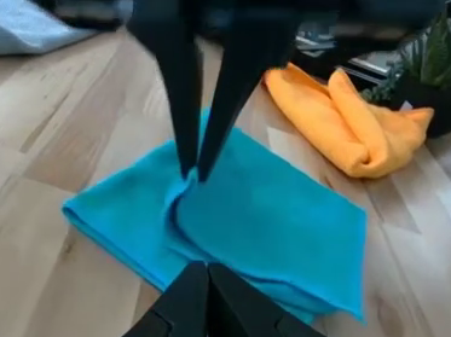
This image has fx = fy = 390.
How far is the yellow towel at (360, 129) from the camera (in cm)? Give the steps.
True size: about 16.4 cm
Edge pixels: (267, 88), (412, 152)
Size in the image = sqrt((412 - 267)^2 + (152 - 88)^2) = 158 px
Depth = focal length * true size / size in the image = 390 * 16.4 / 158 = 40.5 cm
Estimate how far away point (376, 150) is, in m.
0.355
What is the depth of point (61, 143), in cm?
26.3
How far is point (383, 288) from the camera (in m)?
0.255
